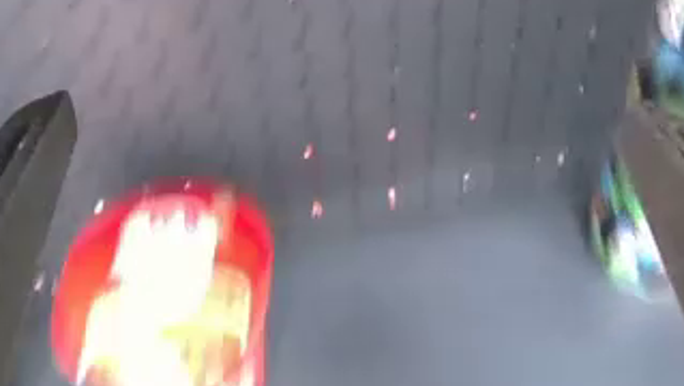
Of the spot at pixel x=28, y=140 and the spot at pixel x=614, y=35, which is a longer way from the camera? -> The spot at pixel x=614, y=35, by depth.
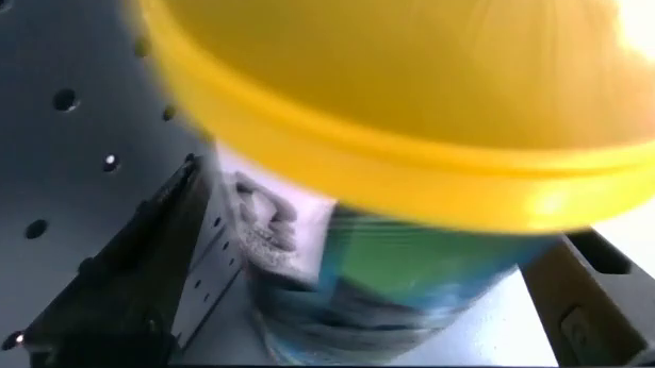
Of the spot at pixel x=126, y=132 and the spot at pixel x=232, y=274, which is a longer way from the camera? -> The spot at pixel x=232, y=274, by depth.
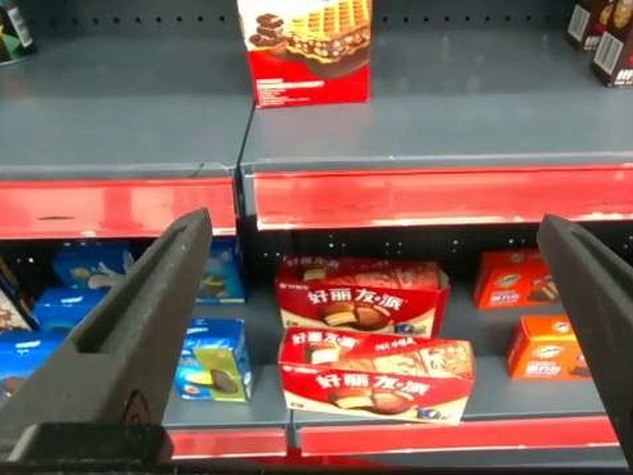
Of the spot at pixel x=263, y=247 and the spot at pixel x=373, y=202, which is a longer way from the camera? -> The spot at pixel x=263, y=247, by depth.
